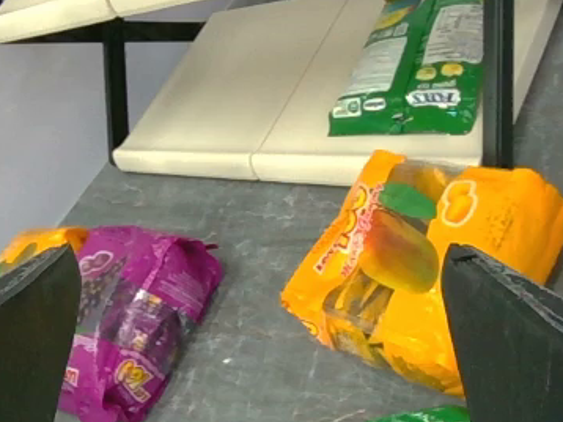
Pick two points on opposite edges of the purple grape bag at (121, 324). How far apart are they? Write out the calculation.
Physical size ≈ 15.7 cm
Opposite edges: (77, 416), (164, 235)
Apparent size = √((164 - 77)² + (416 - 235)²) = 201 px
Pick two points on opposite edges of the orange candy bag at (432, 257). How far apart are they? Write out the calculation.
Physical size ≈ 13.8 cm
Opposite edges: (365, 360), (490, 169)
Apparent size = √((490 - 365)² + (360 - 169)²) = 228 px
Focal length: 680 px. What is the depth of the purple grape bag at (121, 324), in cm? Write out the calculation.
Distance from the camera = focal length · physical size / apparent size = 680 · 15.7 / 201 = 53.1 cm
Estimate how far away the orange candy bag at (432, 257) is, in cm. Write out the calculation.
Distance from the camera = focal length · physical size / apparent size = 680 · 13.8 / 228 = 41.2 cm
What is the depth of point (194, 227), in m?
0.662
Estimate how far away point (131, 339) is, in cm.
52.7
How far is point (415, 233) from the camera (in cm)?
41.2
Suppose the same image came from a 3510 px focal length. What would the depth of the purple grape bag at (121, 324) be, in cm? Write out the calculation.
Distance from the camera = focal length · physical size / apparent size = 3510 · 15.7 / 201 = 274.2 cm
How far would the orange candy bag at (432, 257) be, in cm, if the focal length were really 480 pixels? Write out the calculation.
Distance from the camera = focal length · physical size / apparent size = 480 · 13.8 / 228 = 29.1 cm
